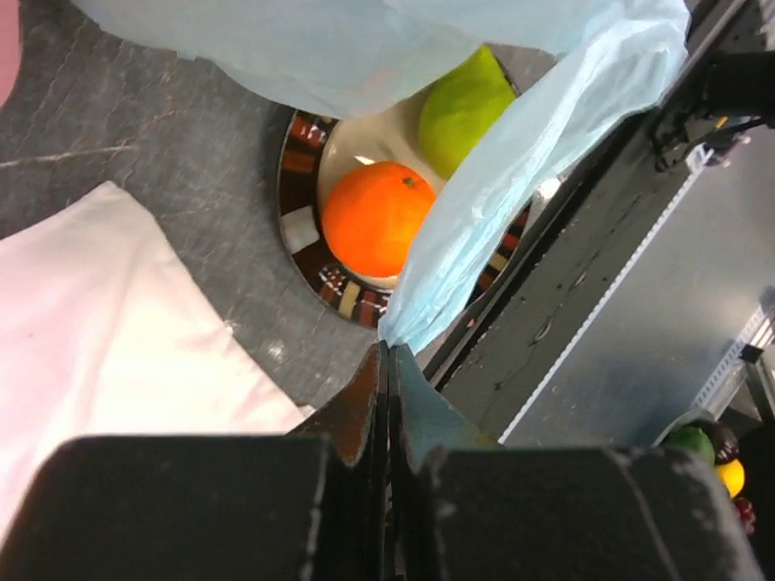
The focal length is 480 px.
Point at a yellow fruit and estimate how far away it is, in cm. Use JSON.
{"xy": [733, 471], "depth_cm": 69.0}
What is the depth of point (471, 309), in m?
0.452
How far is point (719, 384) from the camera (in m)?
0.770
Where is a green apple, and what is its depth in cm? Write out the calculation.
Position in the image: (469, 97)
Edges: (422, 154), (497, 63)
Apparent span = √((497 - 422)² + (154 - 63)²) = 118 px
Physical span ≈ 7.8 cm
Distance from the camera = focal length · physical span / apparent span = 480 · 7.8 / 118 = 31.7 cm
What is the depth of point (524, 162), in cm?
14.3
